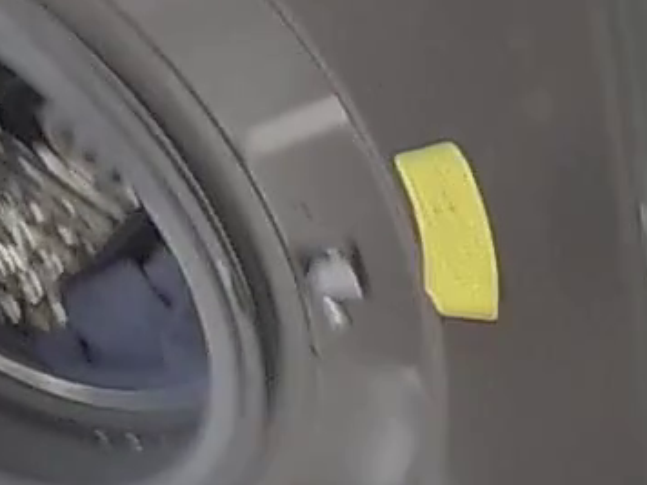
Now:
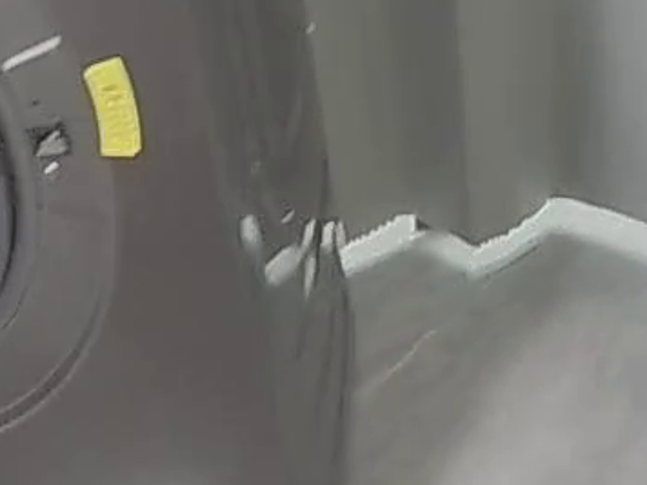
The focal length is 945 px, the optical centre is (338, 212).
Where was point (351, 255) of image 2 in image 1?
out of view
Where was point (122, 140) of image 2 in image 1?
[463, 283]
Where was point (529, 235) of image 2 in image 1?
out of view
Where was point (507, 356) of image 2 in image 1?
out of view
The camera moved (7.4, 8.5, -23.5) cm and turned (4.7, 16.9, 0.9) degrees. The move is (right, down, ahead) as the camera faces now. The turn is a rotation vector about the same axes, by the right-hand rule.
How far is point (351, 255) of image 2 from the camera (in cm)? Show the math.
Match in image 1: out of view, so can't triangulate
Depth by eye ≈ 121.1 cm
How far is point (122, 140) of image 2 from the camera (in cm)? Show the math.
Match in image 1: (463, 283)
Lens distortion: small
With the camera's turn undone = (463, 283) rotated by (-4.7, -16.9, -0.9) degrees = (184, 363)
Disparity in y = 363 - 140 = 223 px
Pixels from centre = 363 - 212 = 151 px
Depth = (focal length × move down - pixels from centre × move ahead) / disparity = (945 × 8.5 - 151 × (-23.5)) / 223 = (8032.5 - (-3548.5)) / 223 = 11581 / 223 = 51.9 cm
